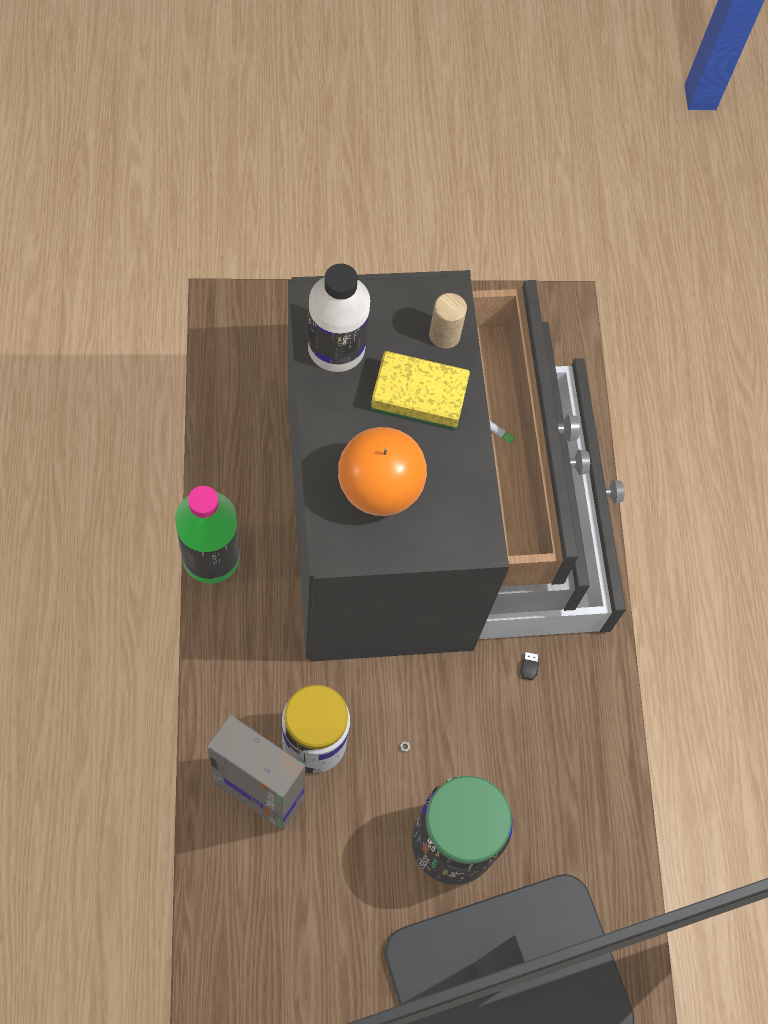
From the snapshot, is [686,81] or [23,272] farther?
[686,81]

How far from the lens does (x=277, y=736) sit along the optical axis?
4.754 feet

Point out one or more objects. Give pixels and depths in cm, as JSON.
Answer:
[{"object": "bottle", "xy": [338, 319], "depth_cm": 124.5}, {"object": "sponge", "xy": [420, 390], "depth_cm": 129.6}]

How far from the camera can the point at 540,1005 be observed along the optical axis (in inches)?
53.19

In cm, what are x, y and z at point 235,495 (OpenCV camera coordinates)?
(-17.0, -1.9, 155.4)

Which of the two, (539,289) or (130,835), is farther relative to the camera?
(130,835)

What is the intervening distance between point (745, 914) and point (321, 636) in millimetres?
1024

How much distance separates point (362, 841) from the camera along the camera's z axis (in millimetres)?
1412

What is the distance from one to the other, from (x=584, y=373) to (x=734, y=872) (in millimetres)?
945

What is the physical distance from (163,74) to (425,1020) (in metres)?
1.91

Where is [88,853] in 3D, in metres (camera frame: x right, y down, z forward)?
(-0.443, 0.512, 2.038)

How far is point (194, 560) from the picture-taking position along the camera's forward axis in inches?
57.21

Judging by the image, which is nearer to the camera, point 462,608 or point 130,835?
point 462,608

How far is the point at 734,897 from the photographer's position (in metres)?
0.98

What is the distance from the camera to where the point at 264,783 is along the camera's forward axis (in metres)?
1.26

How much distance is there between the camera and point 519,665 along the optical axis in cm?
149.8

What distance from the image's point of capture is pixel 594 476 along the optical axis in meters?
1.50

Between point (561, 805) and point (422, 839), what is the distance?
194 mm
